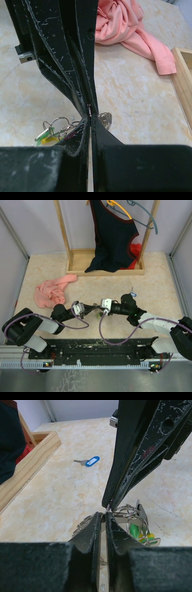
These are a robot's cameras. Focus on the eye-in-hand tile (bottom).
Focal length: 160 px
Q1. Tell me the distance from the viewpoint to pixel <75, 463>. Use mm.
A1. 458

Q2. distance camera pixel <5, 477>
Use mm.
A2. 385

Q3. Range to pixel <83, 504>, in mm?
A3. 340

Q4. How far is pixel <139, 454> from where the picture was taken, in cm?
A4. 11.5

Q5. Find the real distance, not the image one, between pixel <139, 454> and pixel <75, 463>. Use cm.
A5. 36.1

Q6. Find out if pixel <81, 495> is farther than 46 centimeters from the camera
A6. no

